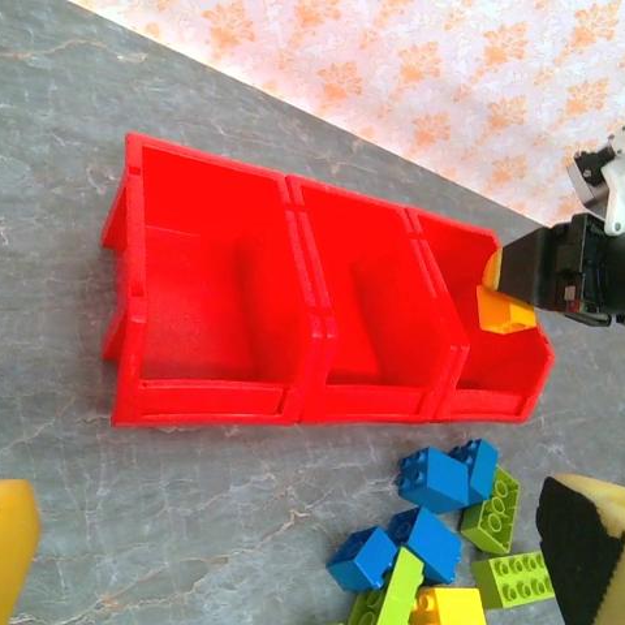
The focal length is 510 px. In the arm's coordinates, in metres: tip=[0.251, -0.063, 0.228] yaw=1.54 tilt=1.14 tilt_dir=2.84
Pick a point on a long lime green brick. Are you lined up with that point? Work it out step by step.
Long lime green brick: pixel (487, 524)
Spot straight below the gripper: (64, 608)
Gap right in the image ≈ 0.285 m
Gap up in the image ≈ 0.066 m
Image right, in the arm's axes = (cos(yaw), sin(yaw)) = (cos(1.54), sin(1.54)) = (0.031, 1.000)
Image up, in the arm's axes = (-sin(yaw), cos(yaw)) = (-1.000, 0.031)
Move = gap right × image right + gap up × image up = 0.285 × (0.031, 1.000) + 0.066 × (-1.000, 0.031) = (-0.057, 0.287) m
Goal = tip + move = (0.251, -0.063) + (-0.057, 0.287) = (0.194, 0.224) m
Length of the move = √((-0.057)² + 0.287²) = 0.293 m
Lined up (within 0.02 m)? 0.293 ≥ 0.02, so no
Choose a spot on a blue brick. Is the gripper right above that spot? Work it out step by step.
Blue brick: pixel (360, 565)
Spot straight below the gripper: (64, 608)
Gap right in the image ≈ 0.159 m
Gap up in the image ≈ 0.028 m
Image right, in the arm's axes = (cos(yaw), sin(yaw)) = (cos(1.54), sin(1.54)) = (0.031, 1.000)
Image up, in the arm's axes = (-sin(yaw), cos(yaw)) = (-1.000, 0.031)
Move = gap right × image right + gap up × image up = 0.159 × (0.031, 1.000) + 0.028 × (-1.000, 0.031) = (-0.023, 0.160) m
Goal = tip + move = (0.251, -0.063) + (-0.023, 0.160) = (0.228, 0.097) m
Length of the move = √((-0.023)² + 0.160²) = 0.162 m
Lined up (within 0.02 m)? 0.162 ≥ 0.02, so no
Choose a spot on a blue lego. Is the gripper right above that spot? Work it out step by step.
Blue lego: pixel (416, 527)
Spot straight below the gripper: (64, 608)
Gap right in the image ≈ 0.206 m
Gap up in the image ≈ 0.053 m
Image right, in the arm's axes = (cos(yaw), sin(yaw)) = (cos(1.54), sin(1.54)) = (0.031, 1.000)
Image up, in the arm's axes = (-sin(yaw), cos(yaw)) = (-1.000, 0.031)
Move = gap right × image right + gap up × image up = 0.206 × (0.031, 1.000) + 0.053 × (-1.000, 0.031) = (-0.047, 0.208) m
Goal = tip + move = (0.251, -0.063) + (-0.047, 0.208) = (0.204, 0.145) m
Length of the move = √((-0.047)² + 0.208²) = 0.213 m
Lined up (within 0.02 m)? 0.213 ≥ 0.02, so no
